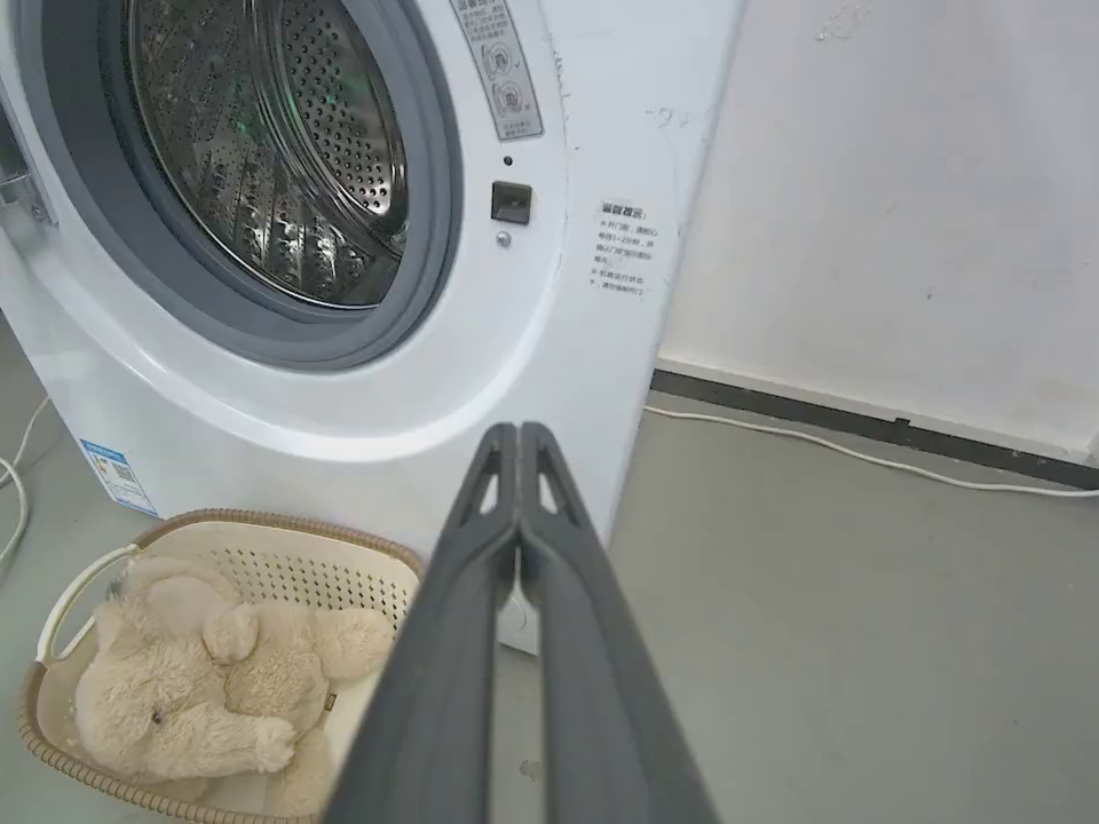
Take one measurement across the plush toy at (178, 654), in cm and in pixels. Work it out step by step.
Actual size ≈ 16.5 cm
Edge pixels: (170, 559), (190, 778)
Size in pixels = √((190 - 170)² + (778 - 559)²) = 220 px
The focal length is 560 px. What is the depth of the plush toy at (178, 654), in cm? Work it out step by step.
Distance from the camera = focal length · actual size / size in pixels = 560 · 16.5 / 220 = 42.0 cm
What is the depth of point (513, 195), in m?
0.311
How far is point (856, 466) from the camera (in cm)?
83.5
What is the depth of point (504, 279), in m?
0.346
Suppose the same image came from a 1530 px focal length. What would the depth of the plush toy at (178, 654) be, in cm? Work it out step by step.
Distance from the camera = focal length · actual size / size in pixels = 1530 · 16.5 / 220 = 114.8 cm
